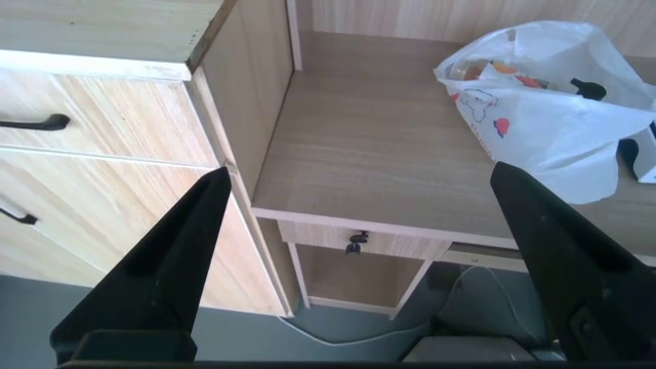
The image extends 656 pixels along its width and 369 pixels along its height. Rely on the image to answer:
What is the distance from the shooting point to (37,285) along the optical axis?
1.184 m

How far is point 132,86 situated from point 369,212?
0.326 meters

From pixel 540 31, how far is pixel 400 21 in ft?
0.849

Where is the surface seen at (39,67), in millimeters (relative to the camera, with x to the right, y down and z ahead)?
(-258, -115, 308)

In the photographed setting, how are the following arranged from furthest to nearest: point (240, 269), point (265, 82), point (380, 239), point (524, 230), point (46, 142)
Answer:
1. point (240, 269)
2. point (380, 239)
3. point (265, 82)
4. point (46, 142)
5. point (524, 230)

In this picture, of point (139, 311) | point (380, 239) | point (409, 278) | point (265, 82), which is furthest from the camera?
point (409, 278)

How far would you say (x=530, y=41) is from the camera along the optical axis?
1.945 ft

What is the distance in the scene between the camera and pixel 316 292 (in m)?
1.006

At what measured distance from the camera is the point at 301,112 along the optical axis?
606mm

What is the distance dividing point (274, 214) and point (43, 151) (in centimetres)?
29.8

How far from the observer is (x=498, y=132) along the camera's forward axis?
493 mm

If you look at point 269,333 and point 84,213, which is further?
point 269,333

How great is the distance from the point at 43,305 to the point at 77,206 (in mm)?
888

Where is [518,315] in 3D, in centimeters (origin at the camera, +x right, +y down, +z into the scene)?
(61.3, 38.6, 108.1)

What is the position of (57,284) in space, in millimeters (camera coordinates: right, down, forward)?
(-921, 312, 1178)

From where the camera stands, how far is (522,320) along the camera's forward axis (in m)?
1.071

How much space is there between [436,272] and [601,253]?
114.5cm

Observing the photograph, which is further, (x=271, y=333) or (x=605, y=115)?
(x=271, y=333)

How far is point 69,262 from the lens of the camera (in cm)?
83.0

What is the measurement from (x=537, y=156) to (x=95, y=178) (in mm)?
590

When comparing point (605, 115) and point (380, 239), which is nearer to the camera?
point (605, 115)

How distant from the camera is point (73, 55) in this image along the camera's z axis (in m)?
0.293

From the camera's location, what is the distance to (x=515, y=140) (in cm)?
46.5
